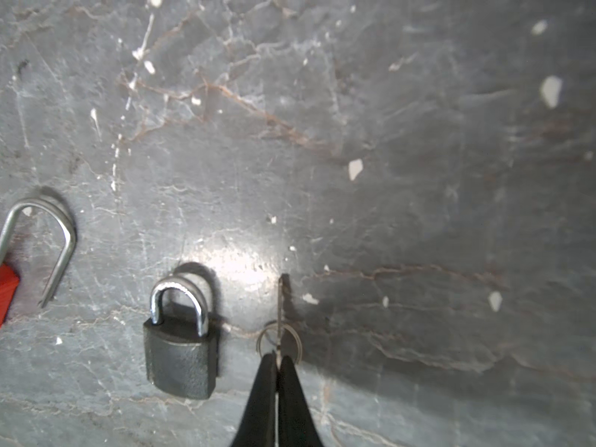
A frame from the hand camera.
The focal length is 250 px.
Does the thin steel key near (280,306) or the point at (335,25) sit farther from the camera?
The thin steel key near (280,306).
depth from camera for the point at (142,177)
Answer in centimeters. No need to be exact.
~10 cm.
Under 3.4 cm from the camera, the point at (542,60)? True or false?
False.
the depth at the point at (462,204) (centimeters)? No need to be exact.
~8 cm.
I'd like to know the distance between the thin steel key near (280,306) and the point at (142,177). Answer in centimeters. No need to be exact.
~7 cm.
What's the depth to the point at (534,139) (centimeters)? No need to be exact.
~7 cm.
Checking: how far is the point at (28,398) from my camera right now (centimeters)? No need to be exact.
~15 cm.
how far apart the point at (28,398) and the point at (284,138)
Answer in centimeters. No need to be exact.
~23 cm.
